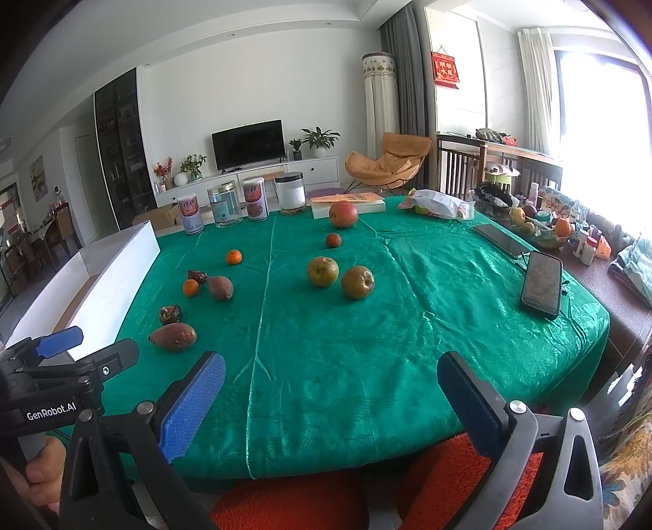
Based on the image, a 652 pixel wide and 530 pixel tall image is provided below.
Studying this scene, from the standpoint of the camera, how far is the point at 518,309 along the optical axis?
311 mm

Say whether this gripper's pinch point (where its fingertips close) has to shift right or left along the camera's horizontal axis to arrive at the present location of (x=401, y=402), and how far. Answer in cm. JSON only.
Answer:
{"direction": "right", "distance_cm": 7.2}

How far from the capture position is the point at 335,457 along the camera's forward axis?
7.41 inches

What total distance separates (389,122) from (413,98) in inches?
16.97

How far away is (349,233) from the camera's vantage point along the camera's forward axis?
22.50 inches

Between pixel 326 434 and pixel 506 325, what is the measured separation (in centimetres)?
28.1

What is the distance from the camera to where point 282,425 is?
0.706 feet

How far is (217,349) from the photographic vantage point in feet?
1.00

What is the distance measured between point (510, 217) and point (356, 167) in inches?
64.20

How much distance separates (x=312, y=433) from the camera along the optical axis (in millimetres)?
207

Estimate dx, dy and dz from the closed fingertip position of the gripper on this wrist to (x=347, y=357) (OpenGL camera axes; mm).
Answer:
(19, -54, -155)

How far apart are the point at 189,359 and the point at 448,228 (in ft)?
1.99

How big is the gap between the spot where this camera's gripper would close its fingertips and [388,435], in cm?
14.0

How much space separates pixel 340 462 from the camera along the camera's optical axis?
18.7 cm

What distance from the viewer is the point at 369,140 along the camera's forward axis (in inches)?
103.76

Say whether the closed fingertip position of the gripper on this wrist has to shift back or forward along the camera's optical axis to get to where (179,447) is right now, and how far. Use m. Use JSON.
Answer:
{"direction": "back", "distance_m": 0.071}

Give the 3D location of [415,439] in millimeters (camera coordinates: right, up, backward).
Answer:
(82, -152, -195)

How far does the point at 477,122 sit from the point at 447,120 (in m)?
0.45

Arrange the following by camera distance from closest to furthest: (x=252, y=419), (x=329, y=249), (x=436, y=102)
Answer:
(x=252, y=419) < (x=329, y=249) < (x=436, y=102)

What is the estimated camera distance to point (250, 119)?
2455 mm

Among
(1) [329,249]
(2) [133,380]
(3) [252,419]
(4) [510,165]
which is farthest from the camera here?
(4) [510,165]

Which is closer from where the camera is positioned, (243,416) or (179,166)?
(243,416)

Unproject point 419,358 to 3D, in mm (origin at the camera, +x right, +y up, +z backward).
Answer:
(105, -91, -270)

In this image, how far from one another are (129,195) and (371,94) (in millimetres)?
3354

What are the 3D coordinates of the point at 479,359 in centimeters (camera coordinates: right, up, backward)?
(18.1, -9.6, -25.4)

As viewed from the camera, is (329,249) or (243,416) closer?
(243,416)

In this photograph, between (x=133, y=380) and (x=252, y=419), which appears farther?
(x=133, y=380)
